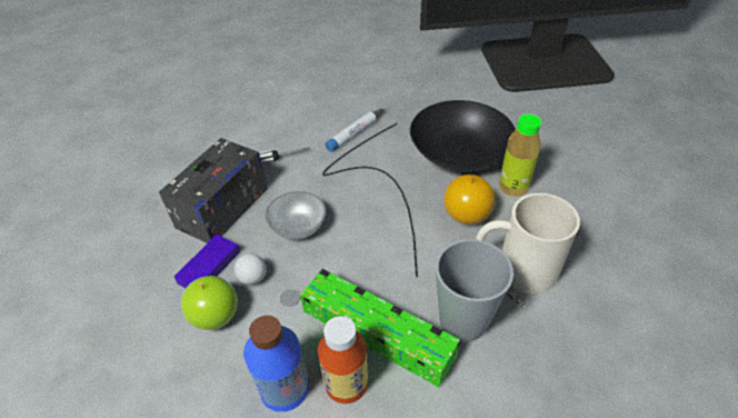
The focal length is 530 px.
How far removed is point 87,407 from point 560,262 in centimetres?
56.1

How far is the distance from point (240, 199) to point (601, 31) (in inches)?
32.81

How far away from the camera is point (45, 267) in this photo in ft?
2.348

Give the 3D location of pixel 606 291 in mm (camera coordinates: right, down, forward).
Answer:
(302, 105, 665)

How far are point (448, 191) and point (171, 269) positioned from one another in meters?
0.385

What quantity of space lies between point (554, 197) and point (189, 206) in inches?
17.96

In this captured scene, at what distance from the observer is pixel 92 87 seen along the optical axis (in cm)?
100.5

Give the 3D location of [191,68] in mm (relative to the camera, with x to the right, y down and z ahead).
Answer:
(-342, -271, 1043)

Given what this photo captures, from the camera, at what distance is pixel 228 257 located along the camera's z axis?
27.65 inches

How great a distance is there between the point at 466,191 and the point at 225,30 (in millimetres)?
707

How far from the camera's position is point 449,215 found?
734 millimetres

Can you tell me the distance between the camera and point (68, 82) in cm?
101.7

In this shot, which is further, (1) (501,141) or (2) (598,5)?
(2) (598,5)

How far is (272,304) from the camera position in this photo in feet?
2.184

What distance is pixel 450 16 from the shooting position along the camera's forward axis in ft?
3.044

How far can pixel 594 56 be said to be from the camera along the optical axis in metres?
1.024

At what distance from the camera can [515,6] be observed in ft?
3.051

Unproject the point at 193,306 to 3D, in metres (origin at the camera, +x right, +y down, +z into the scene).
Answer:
(-0.198, 0.111, 0.604)

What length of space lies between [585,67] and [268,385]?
2.701 feet
